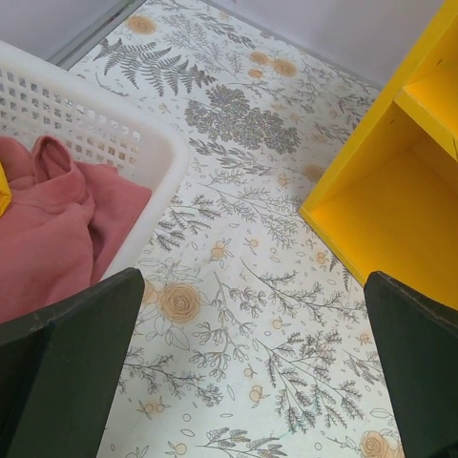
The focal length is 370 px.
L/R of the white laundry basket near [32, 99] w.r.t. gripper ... Left
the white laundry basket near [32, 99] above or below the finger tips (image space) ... Above
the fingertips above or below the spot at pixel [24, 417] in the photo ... Above
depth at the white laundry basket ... 31.2 centimeters
